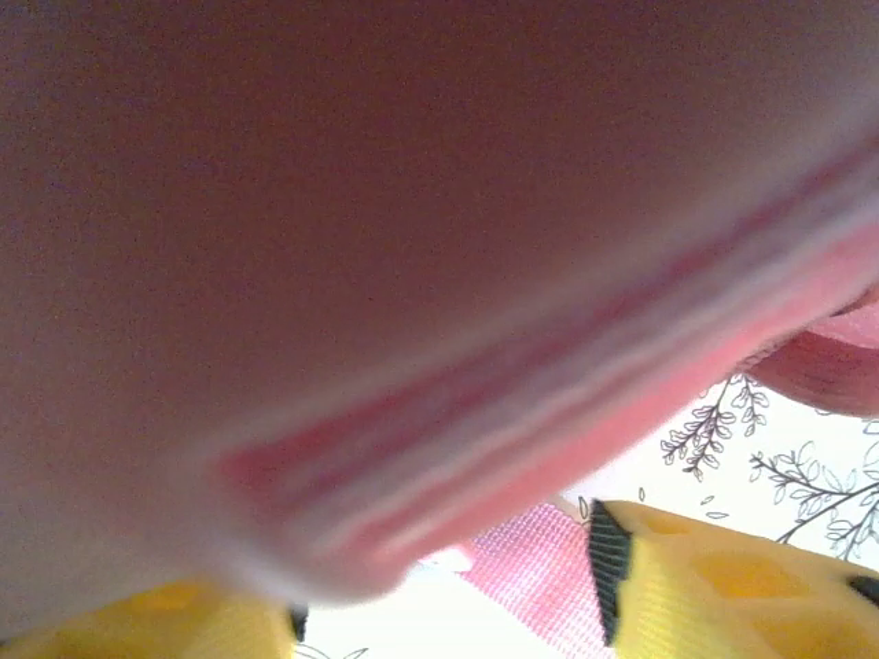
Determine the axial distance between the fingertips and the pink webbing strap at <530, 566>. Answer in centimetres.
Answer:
about 1.2 cm
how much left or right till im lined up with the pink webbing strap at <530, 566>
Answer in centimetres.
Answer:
right 1.7 cm
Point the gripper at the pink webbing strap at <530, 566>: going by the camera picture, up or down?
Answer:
down
